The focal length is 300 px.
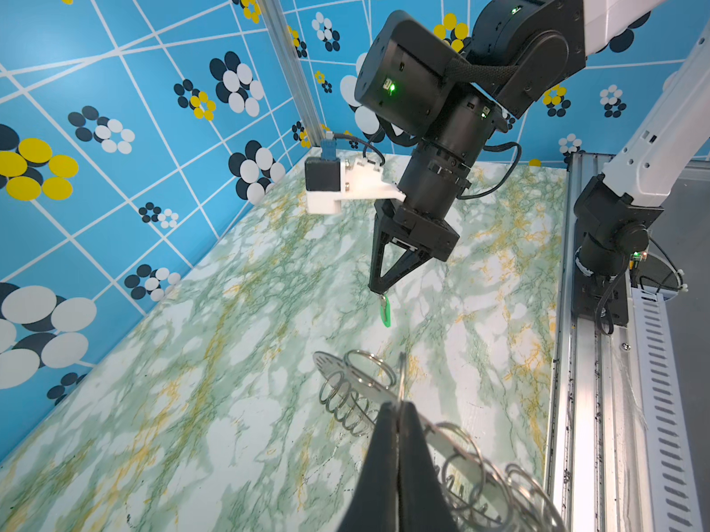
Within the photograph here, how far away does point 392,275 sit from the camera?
31.7 centimetres

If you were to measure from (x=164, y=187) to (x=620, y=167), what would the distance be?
76.1 cm

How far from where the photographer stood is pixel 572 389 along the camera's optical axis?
0.361m

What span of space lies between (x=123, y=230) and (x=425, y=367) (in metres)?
0.573

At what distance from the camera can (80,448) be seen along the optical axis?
0.494 meters

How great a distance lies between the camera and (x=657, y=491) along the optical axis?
0.283 metres

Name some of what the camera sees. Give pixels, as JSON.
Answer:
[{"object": "green key tag", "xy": [384, 313]}]

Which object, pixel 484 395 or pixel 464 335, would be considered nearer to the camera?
pixel 484 395

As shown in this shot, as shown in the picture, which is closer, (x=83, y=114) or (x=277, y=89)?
(x=83, y=114)

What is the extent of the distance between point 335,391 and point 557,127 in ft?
2.260

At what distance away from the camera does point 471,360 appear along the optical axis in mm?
415

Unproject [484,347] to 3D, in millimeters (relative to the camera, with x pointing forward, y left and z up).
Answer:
(421, -191, -111)

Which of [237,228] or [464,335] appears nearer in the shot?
[464,335]

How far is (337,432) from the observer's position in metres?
0.408

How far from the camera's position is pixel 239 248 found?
2.280ft

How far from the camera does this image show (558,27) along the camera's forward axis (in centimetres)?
18.4

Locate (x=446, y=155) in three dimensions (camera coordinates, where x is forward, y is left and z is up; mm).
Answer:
(247, -81, 91)

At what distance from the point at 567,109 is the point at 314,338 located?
0.677 meters
